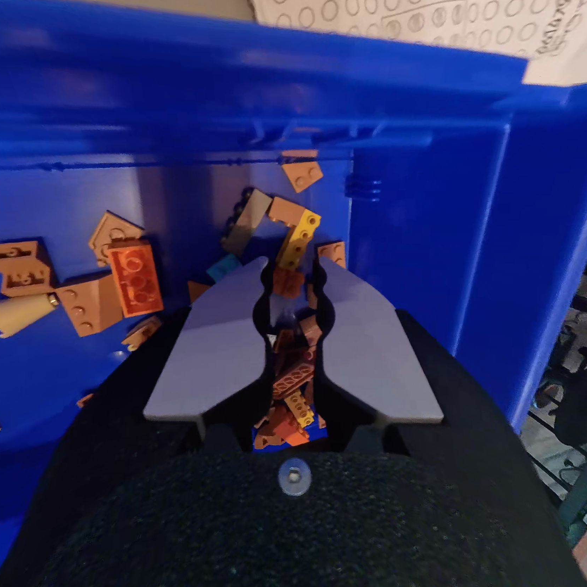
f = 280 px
more remote of the spot at pixel (1, 393) and the spot at pixel (466, 217): The spot at pixel (1, 393).
sensor-to-spot at pixel (347, 410) distance: 7.0 centimeters.
distance between the spot at pixel (35, 354) and the spot at pixel (314, 435): 17.0 centimeters.
